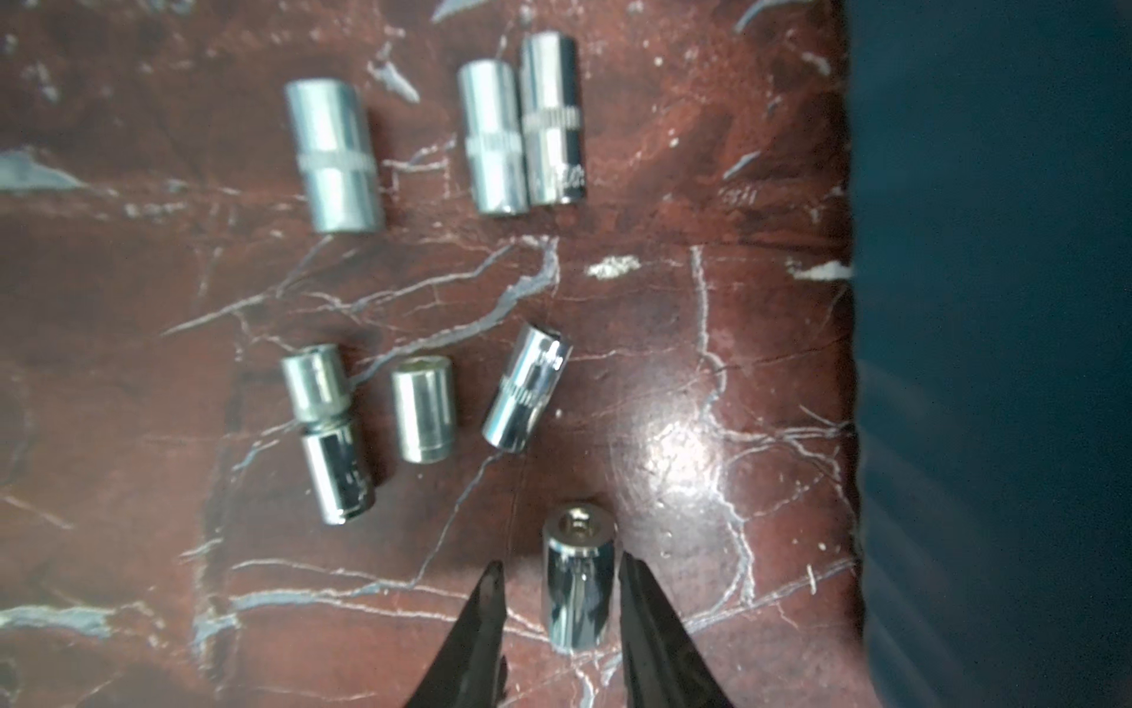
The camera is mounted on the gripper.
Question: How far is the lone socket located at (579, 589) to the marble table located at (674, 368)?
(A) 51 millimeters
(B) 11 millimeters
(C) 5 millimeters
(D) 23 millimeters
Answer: (A) 51 millimeters

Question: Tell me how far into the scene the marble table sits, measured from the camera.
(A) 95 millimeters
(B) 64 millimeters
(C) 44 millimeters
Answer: (A) 95 millimeters

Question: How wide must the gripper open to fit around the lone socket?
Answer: 16 millimeters

